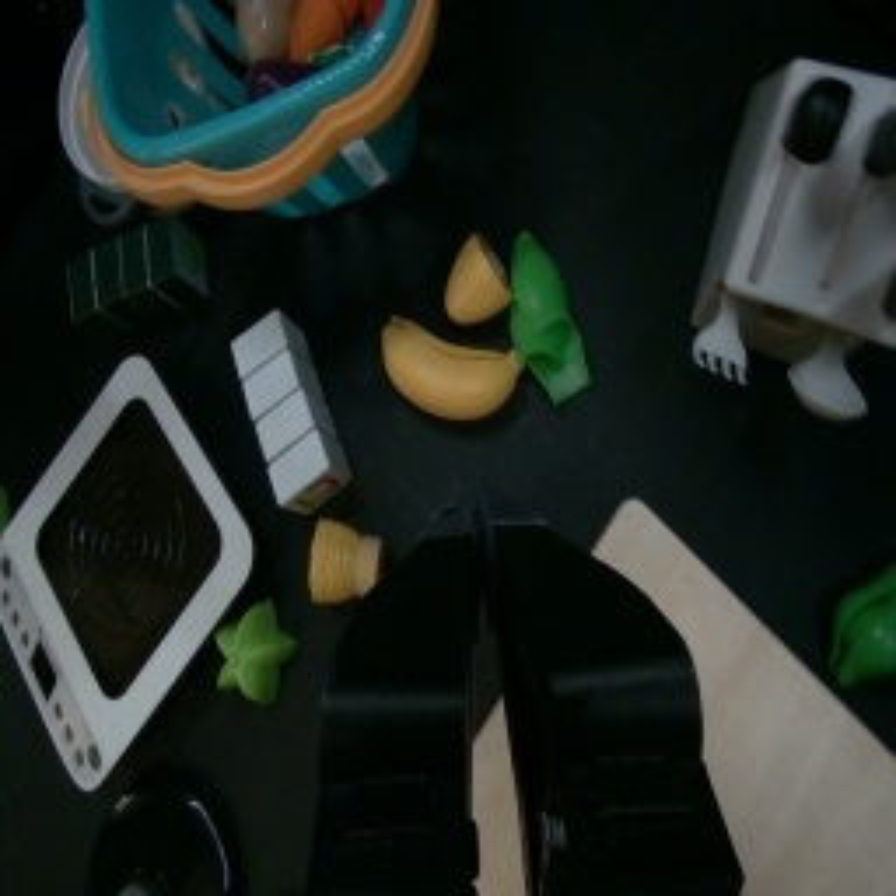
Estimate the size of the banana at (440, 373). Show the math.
True size ≈ 8.0 cm
Edges: (382, 356), (510, 394)
Size in pixels = √((510 - 382)² + (394 - 356)²) = 134 px
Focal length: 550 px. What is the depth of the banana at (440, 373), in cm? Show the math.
Distance = focal length · true size / size in pixels = 550 · 8.0 / 134 = 32.8 cm
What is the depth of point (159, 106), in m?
0.346
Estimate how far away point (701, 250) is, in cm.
32.2
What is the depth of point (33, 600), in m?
0.378
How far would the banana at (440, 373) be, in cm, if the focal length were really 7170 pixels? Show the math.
Distance = focal length · true size / size in pixels = 7170 · 8.0 / 134 = 428.1 cm
